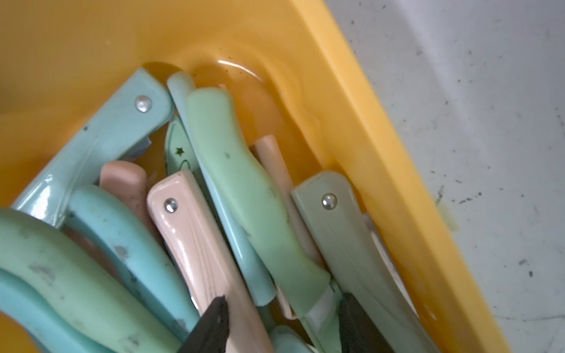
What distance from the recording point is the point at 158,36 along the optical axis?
0.293 ft

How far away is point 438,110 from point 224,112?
0.097 m

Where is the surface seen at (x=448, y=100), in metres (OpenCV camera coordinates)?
(0.076, -0.033, 0.116)

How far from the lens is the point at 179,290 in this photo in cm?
9.7

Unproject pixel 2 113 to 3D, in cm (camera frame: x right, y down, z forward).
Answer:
(-9.6, -2.0, 8.5)

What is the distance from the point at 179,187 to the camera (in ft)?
0.307

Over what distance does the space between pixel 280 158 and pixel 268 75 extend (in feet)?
0.120

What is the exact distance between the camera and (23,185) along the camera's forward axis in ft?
0.346

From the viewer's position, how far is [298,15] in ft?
0.180

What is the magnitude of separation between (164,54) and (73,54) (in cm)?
3.0

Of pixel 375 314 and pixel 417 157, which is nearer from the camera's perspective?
pixel 375 314

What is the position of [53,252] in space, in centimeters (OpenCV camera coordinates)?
(-7.7, 2.3, 8.4)

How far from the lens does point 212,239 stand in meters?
0.096

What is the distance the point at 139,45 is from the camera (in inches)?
3.52

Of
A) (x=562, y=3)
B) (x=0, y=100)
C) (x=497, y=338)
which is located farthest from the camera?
(x=562, y=3)

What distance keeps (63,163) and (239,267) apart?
0.260 ft

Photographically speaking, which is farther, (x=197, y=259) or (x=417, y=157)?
(x=417, y=157)

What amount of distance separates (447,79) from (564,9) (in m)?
0.054

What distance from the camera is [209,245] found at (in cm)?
9.6

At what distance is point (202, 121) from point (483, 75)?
0.408ft

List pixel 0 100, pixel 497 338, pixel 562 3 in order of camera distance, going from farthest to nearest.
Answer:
pixel 562 3 → pixel 0 100 → pixel 497 338

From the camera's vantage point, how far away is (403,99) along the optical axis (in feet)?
0.383

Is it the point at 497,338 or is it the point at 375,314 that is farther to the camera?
the point at 375,314
